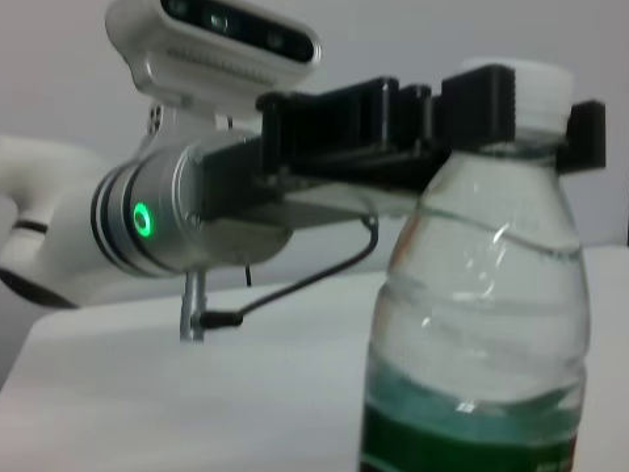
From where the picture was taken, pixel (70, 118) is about 72.4 centimeters away.
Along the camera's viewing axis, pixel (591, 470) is 48.0 centimeters out.
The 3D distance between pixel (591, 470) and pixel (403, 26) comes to 42.2 centimeters.
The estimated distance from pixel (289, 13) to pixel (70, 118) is 21.6 centimeters.
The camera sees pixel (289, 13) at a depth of 70.9 centimeters.
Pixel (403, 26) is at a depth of 72.3 centimeters.
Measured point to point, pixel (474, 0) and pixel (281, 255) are 30.1 centimeters apart.
